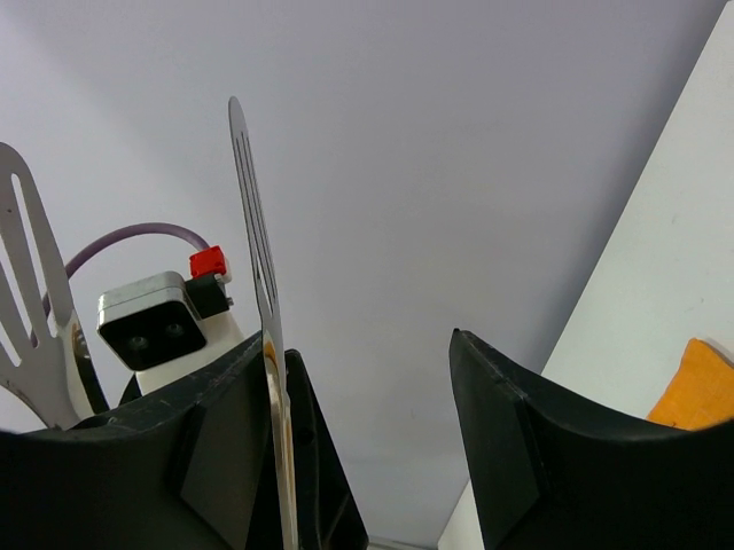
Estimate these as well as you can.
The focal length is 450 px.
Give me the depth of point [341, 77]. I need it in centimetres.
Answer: That's 58.8 cm.
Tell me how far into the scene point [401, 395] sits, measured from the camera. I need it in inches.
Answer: Depth: 30.0 in.
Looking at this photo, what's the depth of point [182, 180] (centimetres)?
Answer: It's about 63.9 cm away.
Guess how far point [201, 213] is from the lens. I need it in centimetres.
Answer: Close to 65.6 cm.
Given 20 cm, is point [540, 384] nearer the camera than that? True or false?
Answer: true
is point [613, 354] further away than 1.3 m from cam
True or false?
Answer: false
